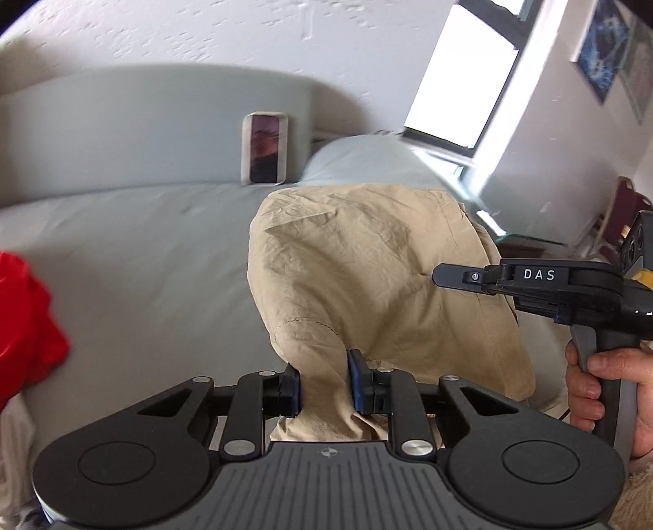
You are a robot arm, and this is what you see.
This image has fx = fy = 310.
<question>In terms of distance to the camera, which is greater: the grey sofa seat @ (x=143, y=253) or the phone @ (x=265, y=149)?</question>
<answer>The phone.</answer>
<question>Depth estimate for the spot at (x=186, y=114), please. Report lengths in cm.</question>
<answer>51.1cm.</answer>
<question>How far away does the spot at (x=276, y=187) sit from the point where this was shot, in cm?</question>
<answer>62.1cm.</answer>
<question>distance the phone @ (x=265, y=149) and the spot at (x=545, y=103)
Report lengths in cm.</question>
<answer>127.7cm.</answer>
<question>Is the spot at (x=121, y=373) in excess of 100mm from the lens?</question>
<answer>Yes.</answer>
